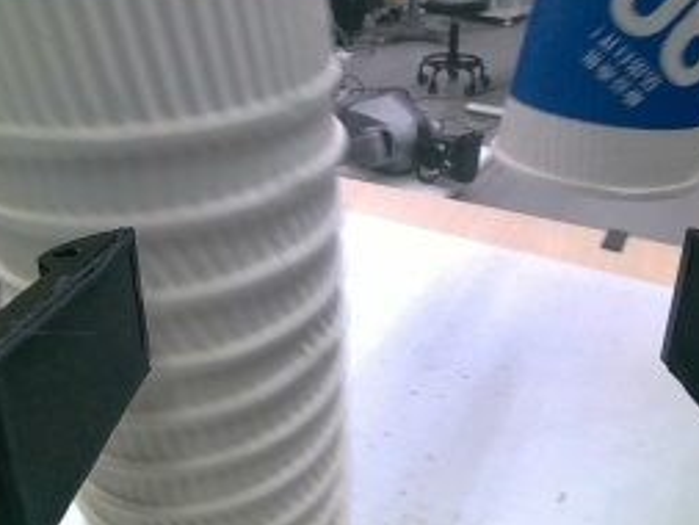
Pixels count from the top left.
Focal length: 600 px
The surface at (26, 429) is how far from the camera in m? around 0.065 m
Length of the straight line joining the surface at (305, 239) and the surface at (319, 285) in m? around 0.014 m
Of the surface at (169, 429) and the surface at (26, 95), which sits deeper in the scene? the surface at (169, 429)
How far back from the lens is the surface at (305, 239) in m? around 0.122 m
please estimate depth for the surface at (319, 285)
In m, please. around 0.131 m
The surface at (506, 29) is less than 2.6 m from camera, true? no
